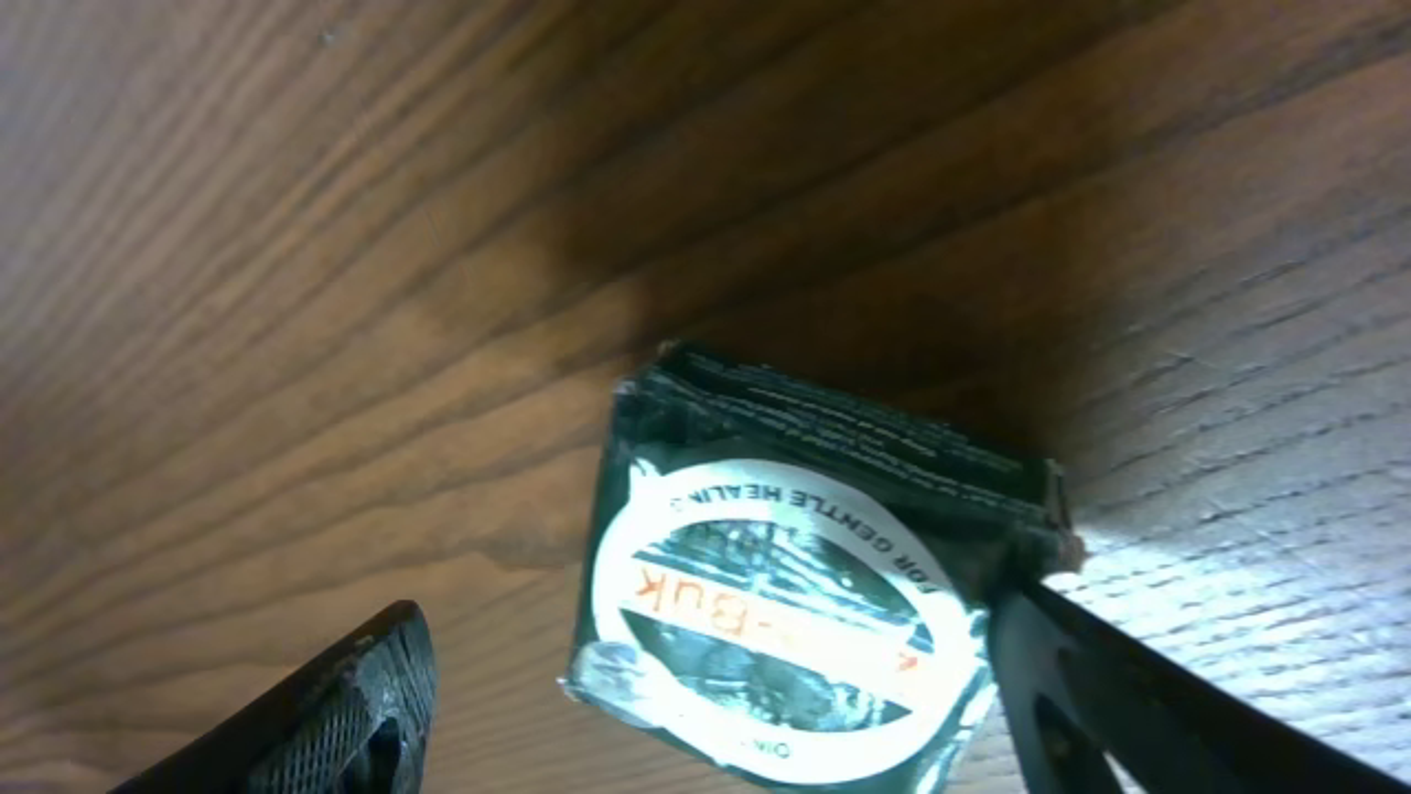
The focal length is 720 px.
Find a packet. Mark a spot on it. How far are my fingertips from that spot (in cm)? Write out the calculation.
Where the fingertips would meet: pixel (697, 656), depth ~ 9.5 cm
Packet: pixel (816, 526), depth ~ 9.8 cm
Forward = object depth - fingertip depth = 9.8 - 9.5 = 0.3 cm
Right of the fingertips ~ 1.6 cm
Down from the fingertips ~ -1.7 cm
Total distance = sqrt(forward**2 + right**2 + down**2) = sqrt(0.3**2 + 1.6**2 + (-1.7)**2) = 2.4 cm
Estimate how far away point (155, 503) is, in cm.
19.9
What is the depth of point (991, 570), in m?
0.094
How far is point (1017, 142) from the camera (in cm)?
9.4
